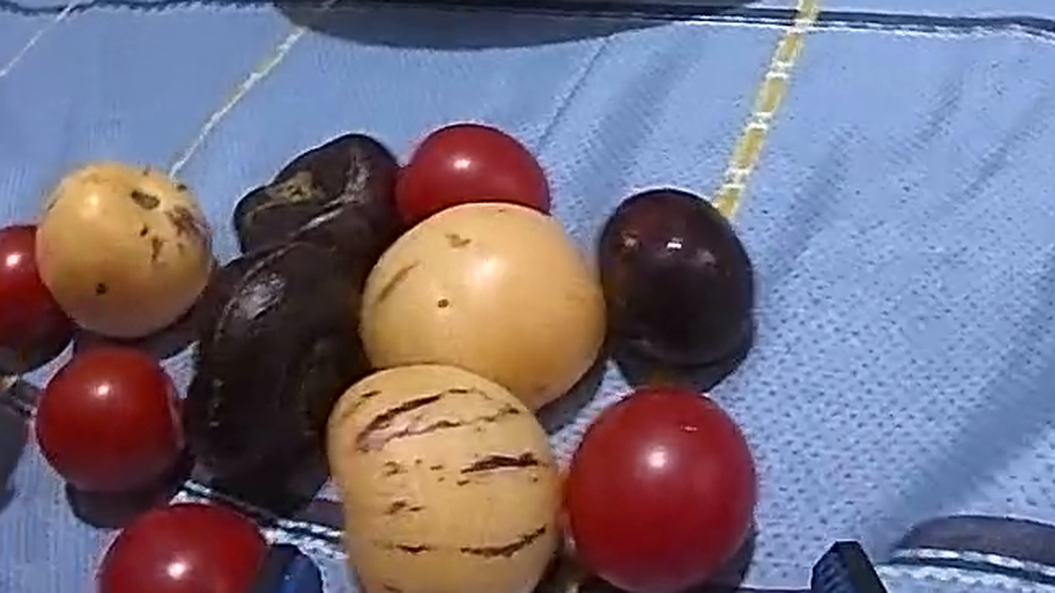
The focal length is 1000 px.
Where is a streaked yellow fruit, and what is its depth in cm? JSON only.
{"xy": [447, 499], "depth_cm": 13.2}
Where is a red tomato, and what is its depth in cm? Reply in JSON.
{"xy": [659, 491], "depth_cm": 13.8}
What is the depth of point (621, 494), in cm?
13.8
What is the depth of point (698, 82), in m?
0.240
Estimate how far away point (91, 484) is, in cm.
17.6
